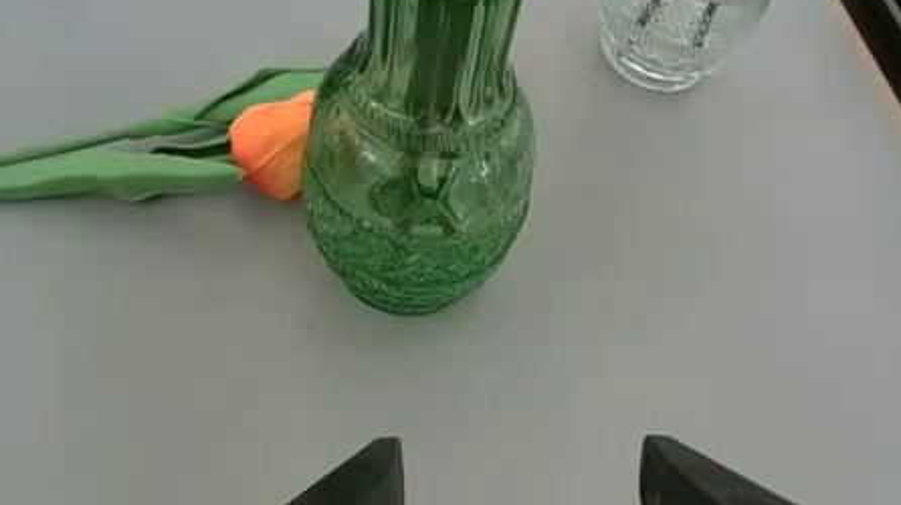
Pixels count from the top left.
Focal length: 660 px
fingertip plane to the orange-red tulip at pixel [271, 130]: 14.9 centimeters
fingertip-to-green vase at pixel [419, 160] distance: 9.9 centimeters
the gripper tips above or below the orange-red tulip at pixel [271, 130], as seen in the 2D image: Below
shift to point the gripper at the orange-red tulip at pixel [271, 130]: Left by 7.9 centimeters, then up by 4.8 centimeters
